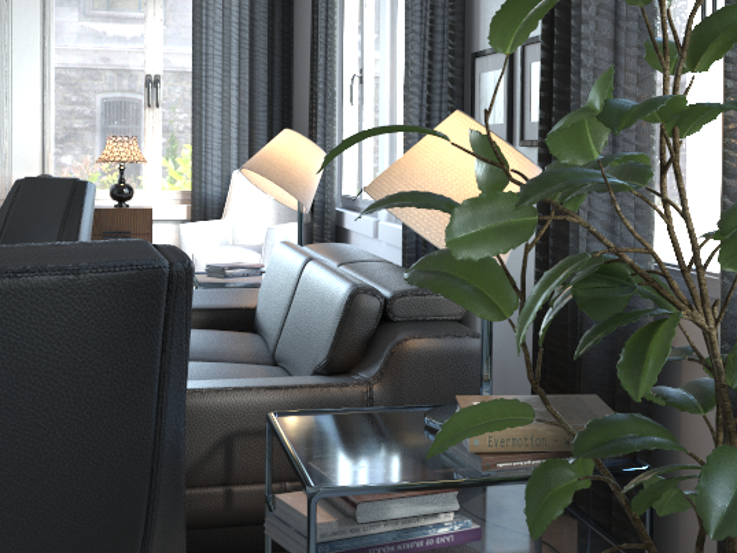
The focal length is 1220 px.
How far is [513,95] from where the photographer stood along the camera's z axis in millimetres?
3772

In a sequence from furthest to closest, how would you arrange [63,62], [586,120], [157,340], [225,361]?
[63,62] > [225,361] > [157,340] > [586,120]

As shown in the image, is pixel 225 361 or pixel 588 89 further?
pixel 225 361

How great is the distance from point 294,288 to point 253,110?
3.73 meters

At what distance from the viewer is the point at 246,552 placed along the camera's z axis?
2888 mm

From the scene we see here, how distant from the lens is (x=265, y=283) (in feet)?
13.7

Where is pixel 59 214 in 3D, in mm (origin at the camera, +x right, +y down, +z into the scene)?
(-1222, -250, 4927)

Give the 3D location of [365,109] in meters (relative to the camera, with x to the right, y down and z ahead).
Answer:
(-0.01, -0.88, 6.35)

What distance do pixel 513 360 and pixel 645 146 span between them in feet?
4.53

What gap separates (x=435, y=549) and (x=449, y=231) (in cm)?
97

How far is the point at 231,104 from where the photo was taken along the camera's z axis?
23.6 feet

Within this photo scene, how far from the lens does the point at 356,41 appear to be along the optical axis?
668 cm

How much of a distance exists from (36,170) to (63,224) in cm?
236

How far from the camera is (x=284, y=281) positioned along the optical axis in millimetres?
3794

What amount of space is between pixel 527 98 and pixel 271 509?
1.67 metres

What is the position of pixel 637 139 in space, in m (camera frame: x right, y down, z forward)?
(0.58, -0.30, 2.58)

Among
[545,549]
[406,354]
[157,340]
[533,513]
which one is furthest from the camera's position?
[406,354]

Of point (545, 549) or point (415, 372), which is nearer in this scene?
point (545, 549)

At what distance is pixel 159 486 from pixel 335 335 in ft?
3.74

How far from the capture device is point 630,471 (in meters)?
2.04

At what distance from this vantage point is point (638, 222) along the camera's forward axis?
2591 millimetres

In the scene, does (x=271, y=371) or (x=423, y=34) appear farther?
(x=423, y=34)

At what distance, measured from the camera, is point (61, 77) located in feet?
23.3
